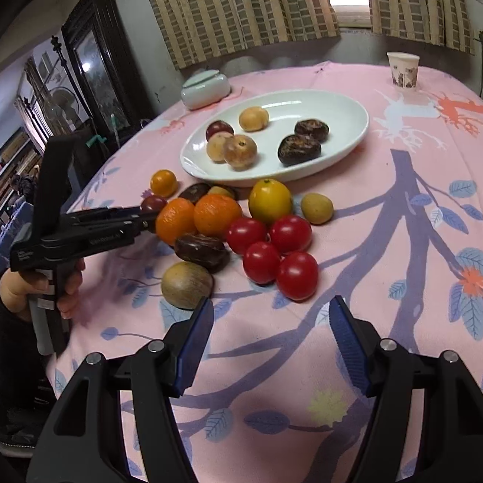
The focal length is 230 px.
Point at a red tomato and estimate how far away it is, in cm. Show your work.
Pixel: (297, 277)
Endpoints: (292, 299), (303, 252)
Size in pixels = √((303 - 292)² + (299 - 252)²) = 48 px
Real size ≈ 3.2 cm
Depth = focal length × real size / size in pixels = 230 × 3.2 / 48 = 15.3 cm
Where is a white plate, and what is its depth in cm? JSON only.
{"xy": [346, 118], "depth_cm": 27.2}
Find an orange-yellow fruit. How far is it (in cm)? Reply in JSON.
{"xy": [214, 213], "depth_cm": 18.7}
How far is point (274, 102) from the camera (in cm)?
34.4
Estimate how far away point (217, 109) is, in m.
0.450
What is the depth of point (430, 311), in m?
0.124
